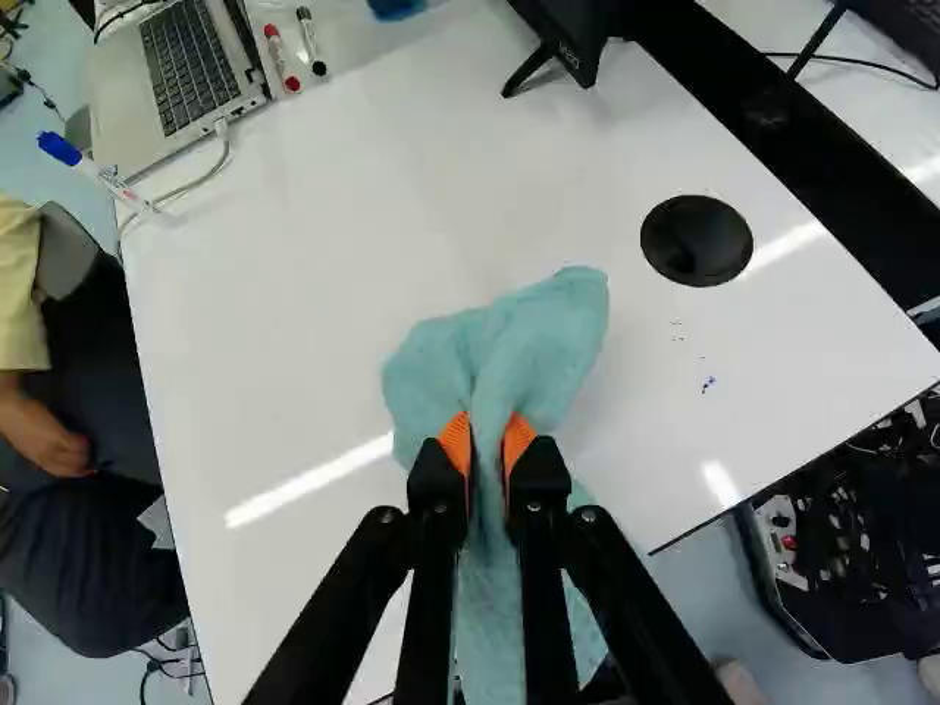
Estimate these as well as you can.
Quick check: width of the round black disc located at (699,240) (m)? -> 0.090 metres
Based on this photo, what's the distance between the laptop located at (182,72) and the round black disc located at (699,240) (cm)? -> 62.3 centimetres
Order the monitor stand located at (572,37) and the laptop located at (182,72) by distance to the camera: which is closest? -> The monitor stand
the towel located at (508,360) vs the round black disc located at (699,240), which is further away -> The round black disc
